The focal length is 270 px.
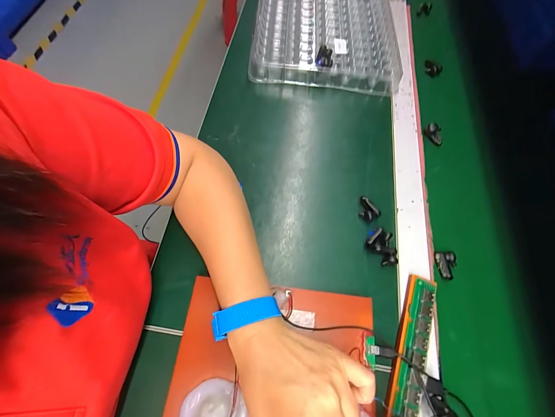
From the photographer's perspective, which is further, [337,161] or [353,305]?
[337,161]

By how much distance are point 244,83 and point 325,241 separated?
30.5cm

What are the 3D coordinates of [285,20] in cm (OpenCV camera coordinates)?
(1.4, -34.1, 48.9)

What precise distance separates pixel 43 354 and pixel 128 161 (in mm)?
148

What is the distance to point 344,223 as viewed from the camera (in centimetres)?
36.4

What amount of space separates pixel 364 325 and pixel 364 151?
25.1 cm

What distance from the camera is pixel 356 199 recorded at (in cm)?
38.0

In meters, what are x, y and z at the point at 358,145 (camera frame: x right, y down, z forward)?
(0.126, -0.098, 0.420)

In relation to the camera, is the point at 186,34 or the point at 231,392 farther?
the point at 186,34

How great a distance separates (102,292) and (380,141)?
1.330ft

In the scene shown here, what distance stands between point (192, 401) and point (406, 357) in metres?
0.22

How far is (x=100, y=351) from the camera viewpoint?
213 mm

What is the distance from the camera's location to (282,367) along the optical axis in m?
0.21

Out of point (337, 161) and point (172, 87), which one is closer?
point (337, 161)

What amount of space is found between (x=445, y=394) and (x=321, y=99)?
1.389 feet

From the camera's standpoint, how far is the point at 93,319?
0.689 ft

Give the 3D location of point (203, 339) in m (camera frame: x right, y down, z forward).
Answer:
(-0.079, 0.140, 0.288)

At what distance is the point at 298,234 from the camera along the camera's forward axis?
0.35 metres

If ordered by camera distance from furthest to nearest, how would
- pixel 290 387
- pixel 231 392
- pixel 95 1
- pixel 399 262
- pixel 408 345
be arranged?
pixel 95 1 > pixel 399 262 > pixel 408 345 > pixel 231 392 > pixel 290 387

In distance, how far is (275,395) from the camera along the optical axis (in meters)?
0.20

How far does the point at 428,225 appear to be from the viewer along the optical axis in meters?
0.37

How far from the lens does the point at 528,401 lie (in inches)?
15.96

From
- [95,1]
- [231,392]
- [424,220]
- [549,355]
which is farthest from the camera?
[95,1]
